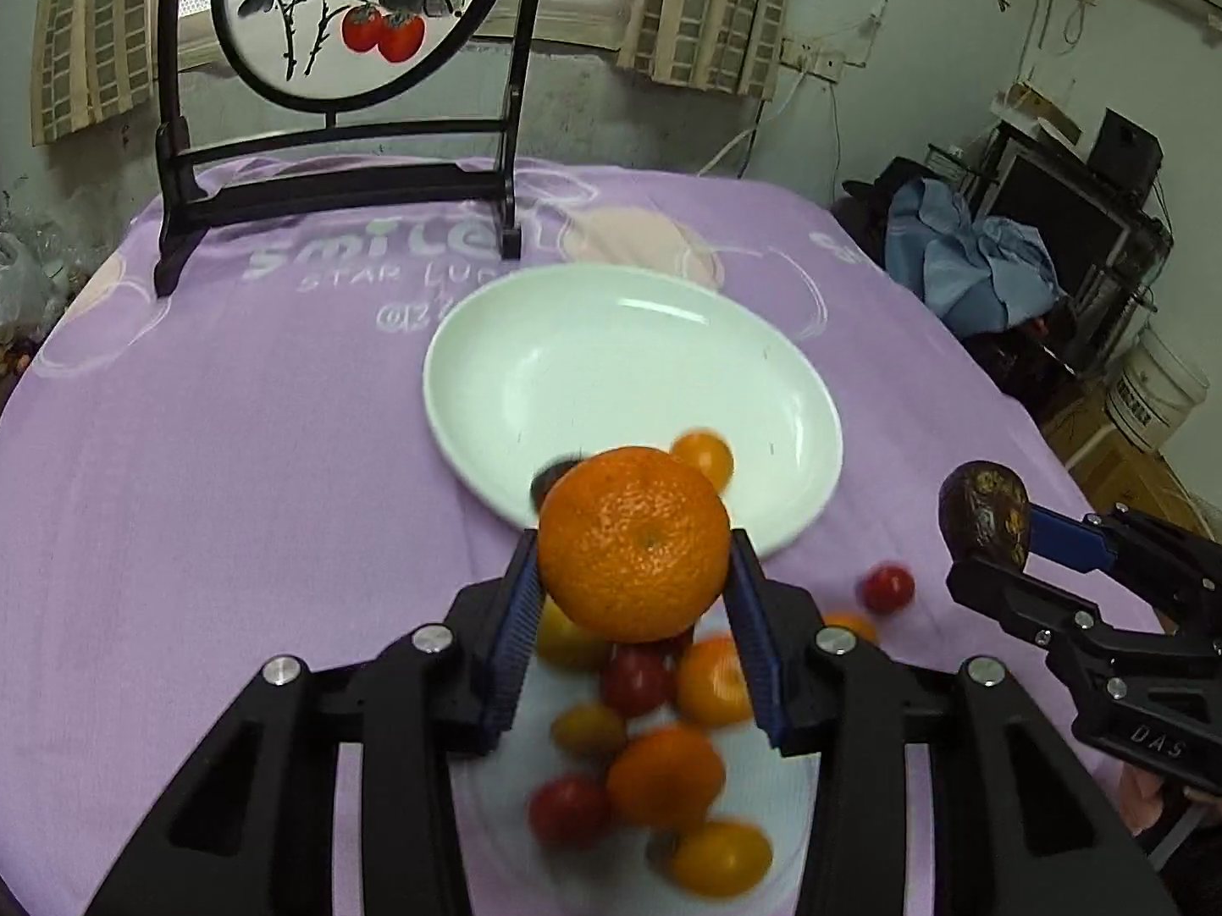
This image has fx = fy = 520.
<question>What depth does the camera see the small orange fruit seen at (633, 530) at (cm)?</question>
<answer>Roughly 10.2 centimeters.</answer>
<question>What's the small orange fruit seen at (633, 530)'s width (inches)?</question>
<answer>Roughly 1.6 inches.</answer>
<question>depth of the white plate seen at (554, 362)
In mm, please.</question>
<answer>Roughly 338 millimeters.</answer>
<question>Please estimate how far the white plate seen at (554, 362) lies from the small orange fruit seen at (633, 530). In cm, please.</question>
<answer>Roughly 24.8 centimeters.</answer>
